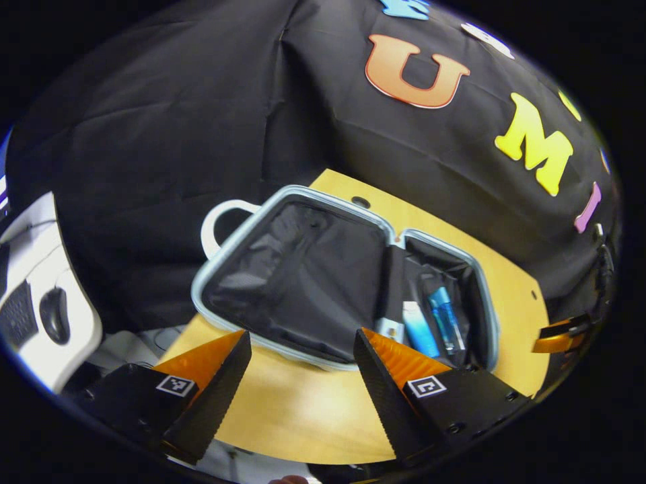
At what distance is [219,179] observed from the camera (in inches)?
22.17

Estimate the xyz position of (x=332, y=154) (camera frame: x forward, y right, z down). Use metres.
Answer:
(0.609, 0.034, -0.308)

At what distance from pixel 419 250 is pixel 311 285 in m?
0.26

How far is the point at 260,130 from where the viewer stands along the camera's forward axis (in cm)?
53.8

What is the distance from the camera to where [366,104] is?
18.72 inches

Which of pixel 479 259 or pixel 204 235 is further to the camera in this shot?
pixel 479 259

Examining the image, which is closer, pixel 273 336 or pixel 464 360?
pixel 273 336

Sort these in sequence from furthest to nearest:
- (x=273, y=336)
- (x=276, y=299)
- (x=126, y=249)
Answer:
(x=126, y=249), (x=276, y=299), (x=273, y=336)

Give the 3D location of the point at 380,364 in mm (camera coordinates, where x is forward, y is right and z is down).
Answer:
(92, 31, 72)

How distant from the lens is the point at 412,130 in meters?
0.49

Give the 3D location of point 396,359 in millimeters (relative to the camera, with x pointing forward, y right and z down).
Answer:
(95, 42, 73)

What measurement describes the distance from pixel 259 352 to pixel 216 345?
4.81 inches

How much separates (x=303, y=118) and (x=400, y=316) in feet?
2.07

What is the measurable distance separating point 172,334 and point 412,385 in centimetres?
104.5

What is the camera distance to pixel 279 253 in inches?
10.88

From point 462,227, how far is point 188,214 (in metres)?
0.90

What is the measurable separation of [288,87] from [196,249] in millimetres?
692

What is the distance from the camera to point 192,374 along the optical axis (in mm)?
68

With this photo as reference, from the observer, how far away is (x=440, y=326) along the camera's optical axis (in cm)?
30.1

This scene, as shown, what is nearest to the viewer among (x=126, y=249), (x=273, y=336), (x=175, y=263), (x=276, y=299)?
(x=273, y=336)

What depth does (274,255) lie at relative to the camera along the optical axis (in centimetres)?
27.0

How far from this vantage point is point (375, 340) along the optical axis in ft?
0.40
